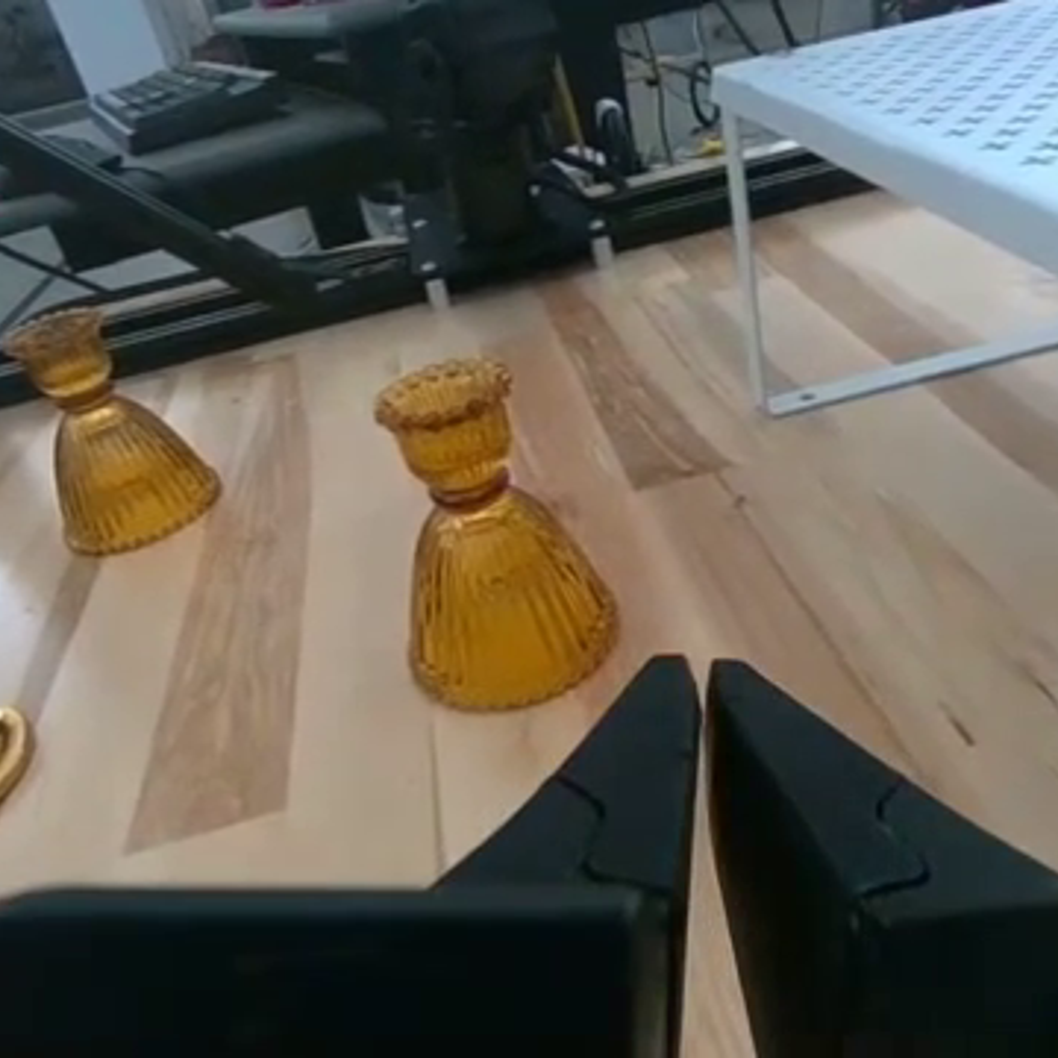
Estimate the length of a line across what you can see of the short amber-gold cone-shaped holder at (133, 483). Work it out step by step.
Real span ≈ 10.0 cm
Edges: (81, 308), (152, 542)
Apparent span = √((152 - 81)² + (542 - 308)²) = 245 px
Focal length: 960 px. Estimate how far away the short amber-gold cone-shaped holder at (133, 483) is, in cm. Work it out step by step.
Depth = focal length · real span / apparent span = 960 · 10.0 / 245 = 39.2 cm
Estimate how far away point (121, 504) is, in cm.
40.1
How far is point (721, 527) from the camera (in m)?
0.343
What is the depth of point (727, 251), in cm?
58.1
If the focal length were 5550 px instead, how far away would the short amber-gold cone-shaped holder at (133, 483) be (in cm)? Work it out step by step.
Depth = focal length · real span / apparent span = 5550 · 10.0 / 245 = 226.5 cm
